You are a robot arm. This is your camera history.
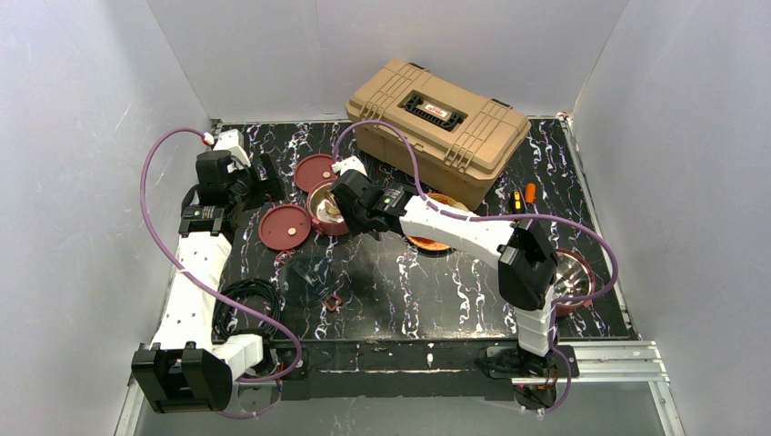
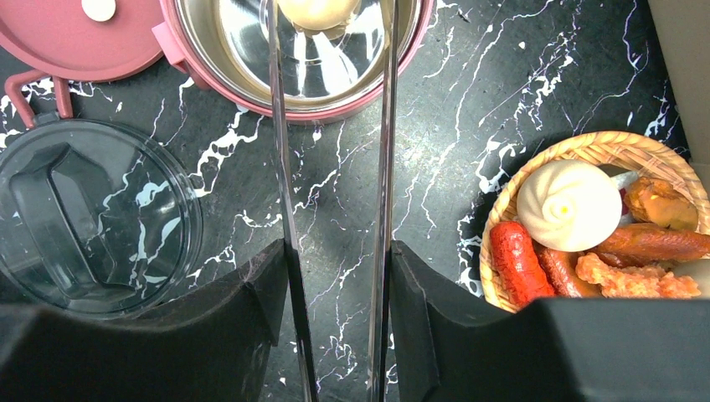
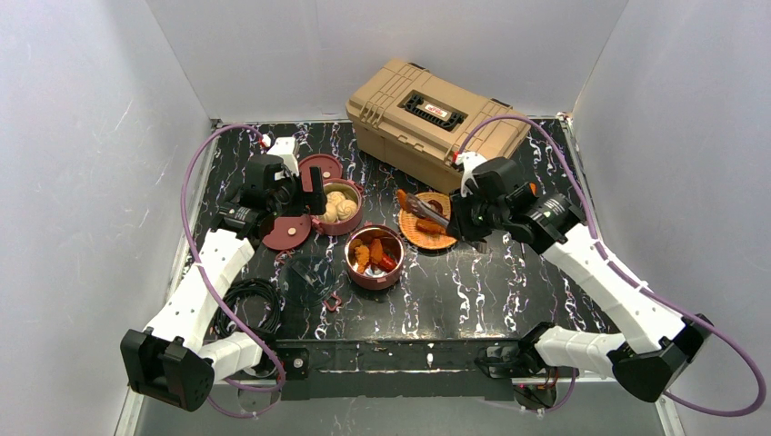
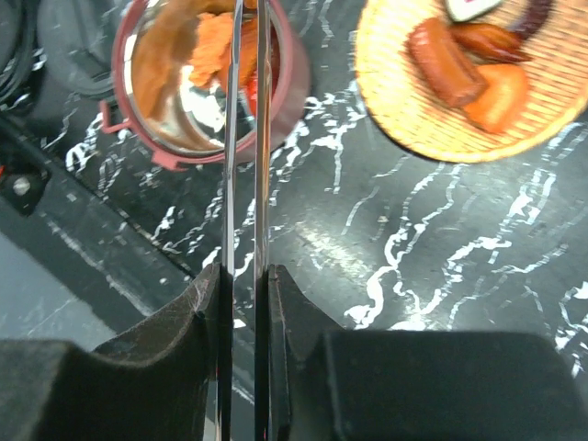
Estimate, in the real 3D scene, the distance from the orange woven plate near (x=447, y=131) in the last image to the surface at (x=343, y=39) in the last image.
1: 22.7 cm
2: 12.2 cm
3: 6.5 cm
2
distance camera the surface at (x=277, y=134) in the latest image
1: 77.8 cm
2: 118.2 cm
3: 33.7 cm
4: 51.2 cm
3
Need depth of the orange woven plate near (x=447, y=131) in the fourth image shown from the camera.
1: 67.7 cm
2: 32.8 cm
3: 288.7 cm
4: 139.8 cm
2
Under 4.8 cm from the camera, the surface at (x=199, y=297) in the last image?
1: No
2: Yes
1
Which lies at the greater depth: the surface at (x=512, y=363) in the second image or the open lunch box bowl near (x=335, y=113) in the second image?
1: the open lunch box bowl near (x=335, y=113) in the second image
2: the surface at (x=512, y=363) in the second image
1
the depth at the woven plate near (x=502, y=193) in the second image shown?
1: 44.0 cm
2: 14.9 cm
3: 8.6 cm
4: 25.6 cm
4
